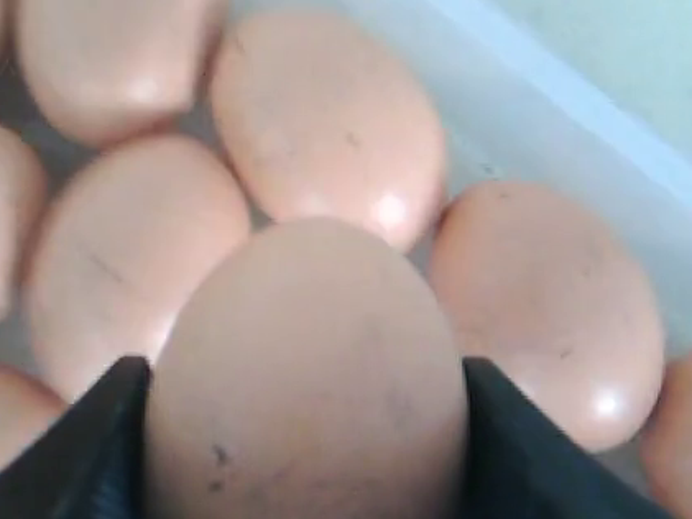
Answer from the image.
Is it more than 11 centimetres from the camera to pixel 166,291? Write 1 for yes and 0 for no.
1
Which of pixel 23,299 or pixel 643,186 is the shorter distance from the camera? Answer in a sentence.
Measured from the camera, the closer of pixel 23,299 and pixel 643,186 is pixel 23,299.
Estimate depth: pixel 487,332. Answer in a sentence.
Measured from the camera, pixel 487,332 is 16.1 centimetres away.
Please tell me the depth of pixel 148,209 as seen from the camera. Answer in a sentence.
In this image, the depth of pixel 148,209 is roughly 15.8 centimetres.
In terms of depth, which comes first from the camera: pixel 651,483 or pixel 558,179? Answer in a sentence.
For pixel 651,483 versus pixel 558,179, closer to the camera is pixel 651,483.
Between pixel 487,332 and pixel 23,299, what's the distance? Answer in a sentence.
The distance of pixel 487,332 from pixel 23,299 is about 9.3 centimetres.
